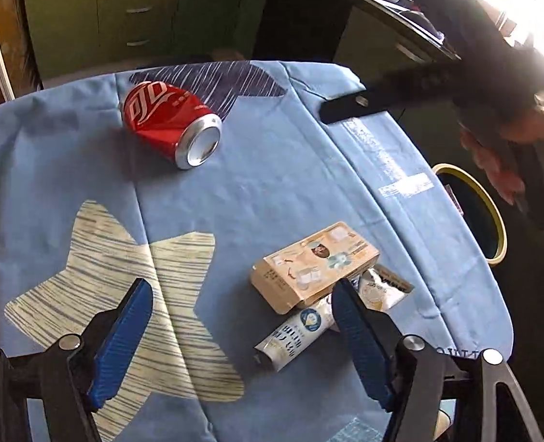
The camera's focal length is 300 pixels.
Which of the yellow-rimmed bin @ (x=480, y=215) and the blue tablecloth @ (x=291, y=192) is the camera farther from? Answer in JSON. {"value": "yellow-rimmed bin"}
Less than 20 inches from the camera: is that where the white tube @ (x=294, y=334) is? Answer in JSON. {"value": true}
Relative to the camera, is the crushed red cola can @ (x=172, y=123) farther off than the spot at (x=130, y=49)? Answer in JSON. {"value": false}
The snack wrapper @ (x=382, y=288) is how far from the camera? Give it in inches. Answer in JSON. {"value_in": 9.9}
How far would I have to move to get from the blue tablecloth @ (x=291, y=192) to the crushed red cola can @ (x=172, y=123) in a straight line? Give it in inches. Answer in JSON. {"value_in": 5.8}
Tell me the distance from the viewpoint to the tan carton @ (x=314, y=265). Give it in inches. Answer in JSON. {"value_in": 10.1}
